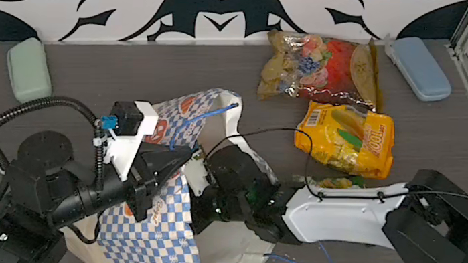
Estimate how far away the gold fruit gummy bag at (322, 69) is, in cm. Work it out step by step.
Actual span ≈ 25.2 cm
Endpoints: (265, 63), (380, 75)
Span in the image = √((380 - 265)² + (75 - 63)²) = 116 px
Focal length ≈ 510 px
Depth = focal length × actual span / span in the image = 510 × 25.2 / 116 = 110.8 cm
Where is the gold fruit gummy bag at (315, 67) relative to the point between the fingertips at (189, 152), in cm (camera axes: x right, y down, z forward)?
26.6, -13.7, 43.7
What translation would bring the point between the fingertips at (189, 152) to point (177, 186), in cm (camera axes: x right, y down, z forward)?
-1.7, 4.3, -0.8
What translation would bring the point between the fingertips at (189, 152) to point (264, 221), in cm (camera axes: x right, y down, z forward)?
10.3, 9.8, 2.6
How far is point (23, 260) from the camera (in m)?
0.522
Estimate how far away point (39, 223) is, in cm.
55.6
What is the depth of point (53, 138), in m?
0.552
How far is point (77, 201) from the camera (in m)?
0.587
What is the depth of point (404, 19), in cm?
123.2
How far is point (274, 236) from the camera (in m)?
0.691
